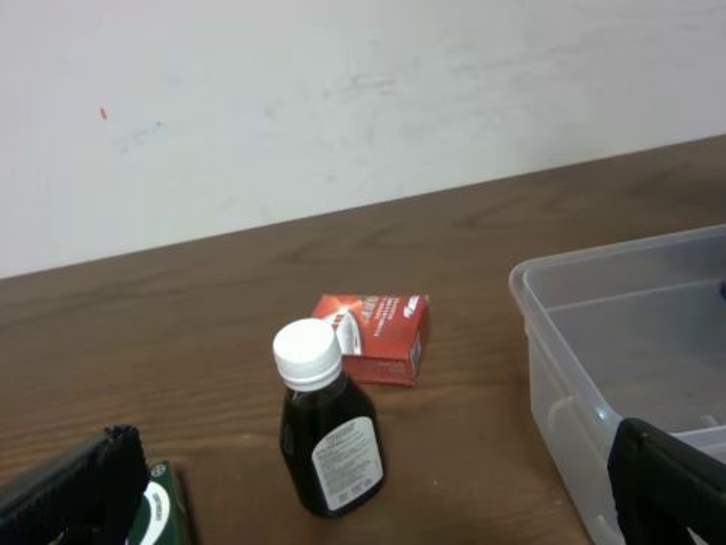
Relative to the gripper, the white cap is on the left.
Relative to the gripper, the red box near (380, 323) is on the right.
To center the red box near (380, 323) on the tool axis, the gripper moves 1.1 cm to the right and 11.4 cm down.
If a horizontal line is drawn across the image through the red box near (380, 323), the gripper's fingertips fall below it.
